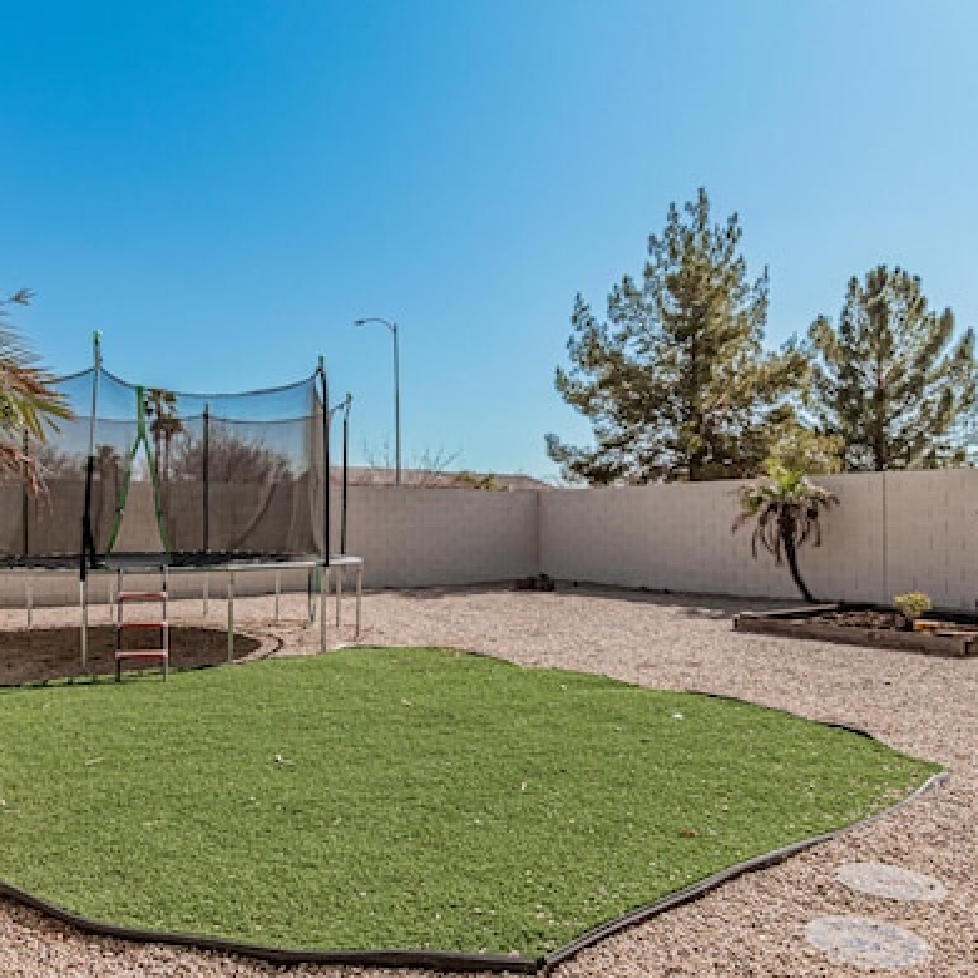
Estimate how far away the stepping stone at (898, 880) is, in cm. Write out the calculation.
Endpoints: (836, 872), (947, 894)
True size ≈ 33.2 cm
Apparent size = √((947 - 836)² + (894 - 872)²) = 113 px
Focal length ≈ 840 px
Depth = focal length × true size / apparent size = 840 × 33.2 / 113 = 246.8 cm
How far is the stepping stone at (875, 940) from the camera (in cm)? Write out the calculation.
Endpoints: (804, 931), (930, 956)
True size ≈ 32.2 cm
Apparent size = √((930 - 804)² + (956 - 931)²) = 128 px
Depth = focal length × true size / apparent size = 840 × 32.2 / 128 = 211.3 cm
